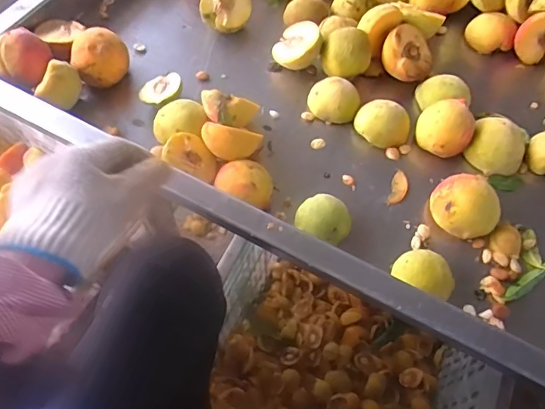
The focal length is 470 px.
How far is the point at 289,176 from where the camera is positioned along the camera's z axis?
1.645 feet

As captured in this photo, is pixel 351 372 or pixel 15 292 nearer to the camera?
pixel 15 292

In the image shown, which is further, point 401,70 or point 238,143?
point 401,70

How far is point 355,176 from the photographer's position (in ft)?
1.653

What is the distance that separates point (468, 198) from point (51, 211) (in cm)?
35.9

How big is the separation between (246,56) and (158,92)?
0.131 metres

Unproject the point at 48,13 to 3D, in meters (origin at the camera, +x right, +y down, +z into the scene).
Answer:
(-0.279, -0.238, 0.587)

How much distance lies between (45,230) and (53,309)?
50 mm

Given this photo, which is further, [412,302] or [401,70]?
[401,70]

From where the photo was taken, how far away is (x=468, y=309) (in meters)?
0.425

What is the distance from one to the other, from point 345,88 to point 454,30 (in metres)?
0.245

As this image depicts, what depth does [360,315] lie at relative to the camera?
76.4cm

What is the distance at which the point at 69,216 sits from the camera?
0.303 meters

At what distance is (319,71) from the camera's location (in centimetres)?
58.6

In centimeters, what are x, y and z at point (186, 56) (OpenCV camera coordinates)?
(-10.8, -18.7, 59.5)

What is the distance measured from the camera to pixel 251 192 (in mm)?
460

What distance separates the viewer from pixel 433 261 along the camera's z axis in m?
0.427

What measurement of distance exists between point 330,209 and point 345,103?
0.488 feet

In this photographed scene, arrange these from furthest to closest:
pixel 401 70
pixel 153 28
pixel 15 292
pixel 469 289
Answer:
pixel 153 28 → pixel 401 70 → pixel 469 289 → pixel 15 292

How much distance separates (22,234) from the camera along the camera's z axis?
292 millimetres

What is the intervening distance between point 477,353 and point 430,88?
31.0cm

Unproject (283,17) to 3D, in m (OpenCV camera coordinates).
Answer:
(0.014, -0.249, 0.630)

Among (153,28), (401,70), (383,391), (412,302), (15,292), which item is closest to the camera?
(15,292)
